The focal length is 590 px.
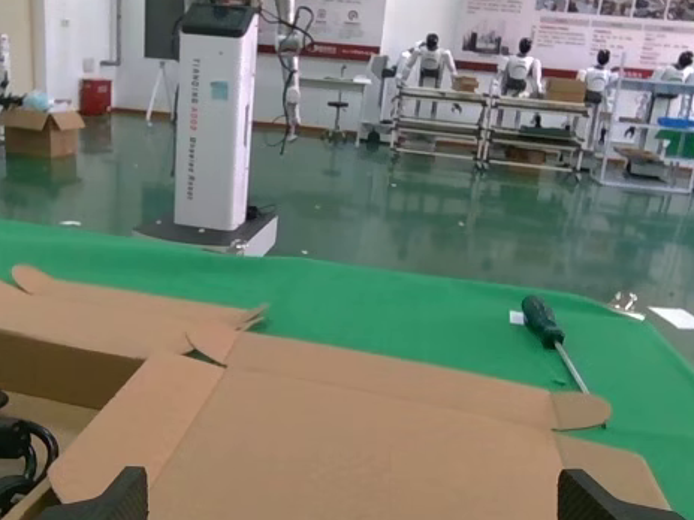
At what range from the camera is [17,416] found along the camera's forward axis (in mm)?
432

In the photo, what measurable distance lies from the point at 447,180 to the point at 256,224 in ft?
9.919

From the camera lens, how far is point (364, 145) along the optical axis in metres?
6.458

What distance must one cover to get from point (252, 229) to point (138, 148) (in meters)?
3.343

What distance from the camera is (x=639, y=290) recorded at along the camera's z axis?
3.311 m

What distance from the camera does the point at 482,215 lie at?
14.572ft

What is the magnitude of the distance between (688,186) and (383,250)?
13.126 ft

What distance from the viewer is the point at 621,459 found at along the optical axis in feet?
1.424

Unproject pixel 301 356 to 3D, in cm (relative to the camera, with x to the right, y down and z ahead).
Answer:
(-4.3, 8.8, 54.0)

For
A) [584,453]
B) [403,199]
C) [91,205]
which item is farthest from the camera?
[403,199]

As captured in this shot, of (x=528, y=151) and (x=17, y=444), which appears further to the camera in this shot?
(x=528, y=151)

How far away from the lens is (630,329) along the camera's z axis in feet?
2.390

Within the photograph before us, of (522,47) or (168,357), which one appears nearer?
(168,357)

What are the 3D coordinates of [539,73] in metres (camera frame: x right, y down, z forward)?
(1.953, -1.904, 6.032)

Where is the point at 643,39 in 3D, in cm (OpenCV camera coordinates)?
(307.5, -229.4, 616.6)

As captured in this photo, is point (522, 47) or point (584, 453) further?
point (522, 47)

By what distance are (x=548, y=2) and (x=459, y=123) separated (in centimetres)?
158.0

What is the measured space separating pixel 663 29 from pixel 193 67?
5598 millimetres

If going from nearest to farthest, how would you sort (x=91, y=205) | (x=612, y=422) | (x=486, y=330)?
(x=612, y=422), (x=486, y=330), (x=91, y=205)

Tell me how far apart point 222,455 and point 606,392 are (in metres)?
0.387

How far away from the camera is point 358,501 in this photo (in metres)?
0.352

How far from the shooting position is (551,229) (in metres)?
4.253

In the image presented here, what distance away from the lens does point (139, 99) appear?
6906mm
